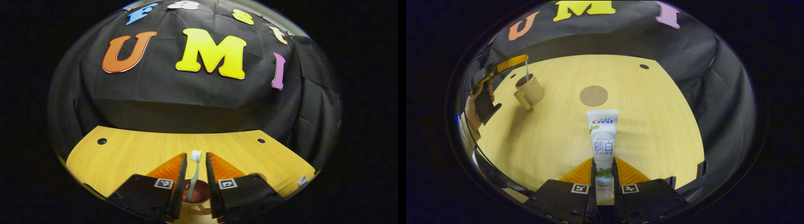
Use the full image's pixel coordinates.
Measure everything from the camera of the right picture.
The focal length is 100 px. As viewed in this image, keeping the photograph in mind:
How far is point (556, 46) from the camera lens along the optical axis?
0.42 metres

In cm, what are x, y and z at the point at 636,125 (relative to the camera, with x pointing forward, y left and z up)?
(25.7, -8.2, -3.3)

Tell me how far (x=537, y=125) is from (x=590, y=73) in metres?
0.30

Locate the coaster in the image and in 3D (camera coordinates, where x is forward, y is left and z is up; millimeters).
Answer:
(593, 95), at (308, 37, 68)

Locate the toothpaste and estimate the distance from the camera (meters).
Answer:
[602, 136], 0.123 meters

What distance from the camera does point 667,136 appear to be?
240 mm

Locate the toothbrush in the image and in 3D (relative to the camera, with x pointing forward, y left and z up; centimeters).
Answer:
(527,71), at (20.4, 24.0, 14.9)

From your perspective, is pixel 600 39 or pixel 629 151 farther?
pixel 600 39

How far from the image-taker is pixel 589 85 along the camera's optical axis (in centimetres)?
33.5

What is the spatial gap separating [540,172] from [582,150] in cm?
13.9

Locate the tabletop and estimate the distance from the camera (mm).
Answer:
(642,124), 260 mm

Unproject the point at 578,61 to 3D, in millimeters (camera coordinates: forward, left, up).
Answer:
(444, 145, 320)

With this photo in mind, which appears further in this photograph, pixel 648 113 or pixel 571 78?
pixel 571 78

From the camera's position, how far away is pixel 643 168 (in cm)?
19.4

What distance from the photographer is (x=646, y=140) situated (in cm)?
23.5

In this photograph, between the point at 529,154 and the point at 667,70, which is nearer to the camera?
the point at 529,154

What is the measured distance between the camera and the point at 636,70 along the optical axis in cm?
41.5

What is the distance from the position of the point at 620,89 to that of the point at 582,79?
154mm

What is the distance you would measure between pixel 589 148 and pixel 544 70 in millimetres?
482

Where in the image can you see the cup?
(529, 90)

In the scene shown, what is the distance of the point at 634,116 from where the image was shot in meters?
0.27

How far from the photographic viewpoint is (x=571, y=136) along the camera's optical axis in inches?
9.15
